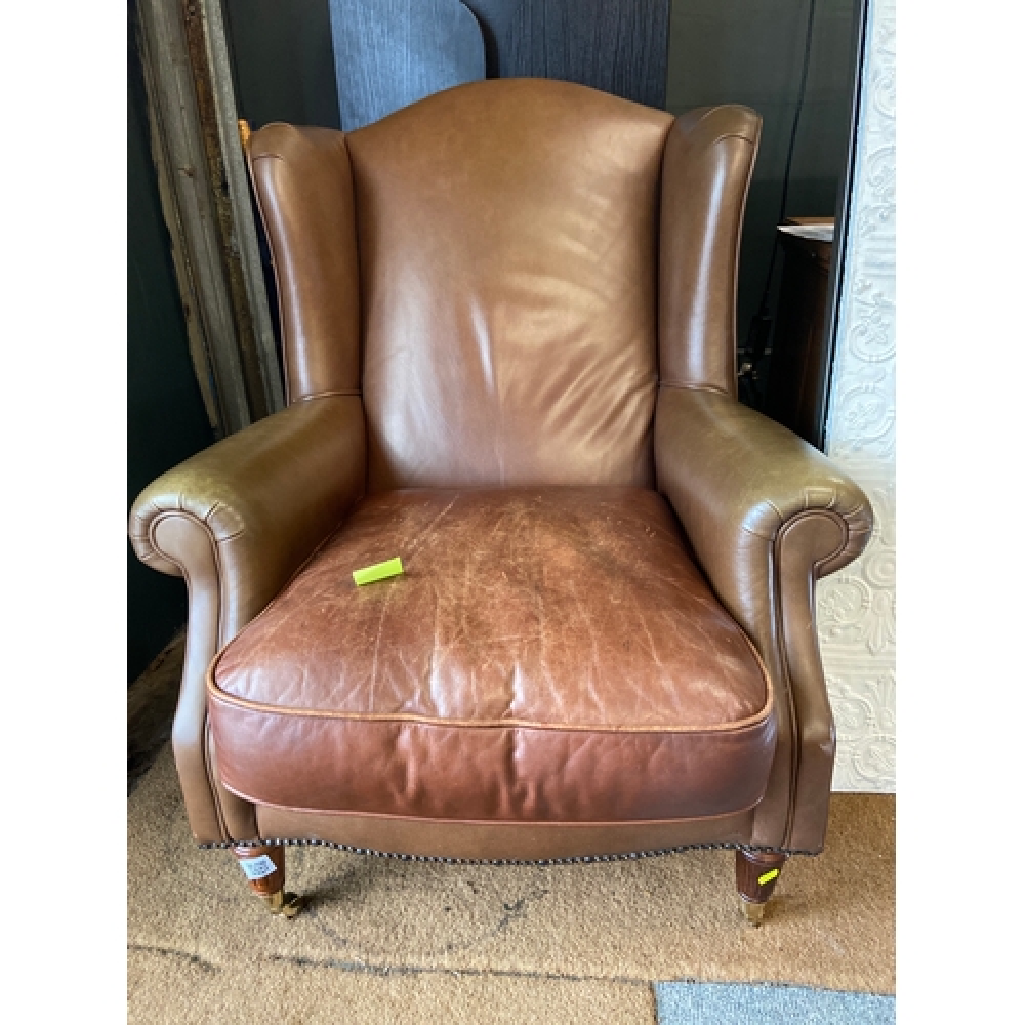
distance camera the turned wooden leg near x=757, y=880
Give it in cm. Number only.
101.6
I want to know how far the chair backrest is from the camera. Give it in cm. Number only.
129.9
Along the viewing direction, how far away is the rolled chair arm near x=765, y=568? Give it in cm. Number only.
92.8
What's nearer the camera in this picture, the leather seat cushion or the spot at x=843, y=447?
leather seat cushion
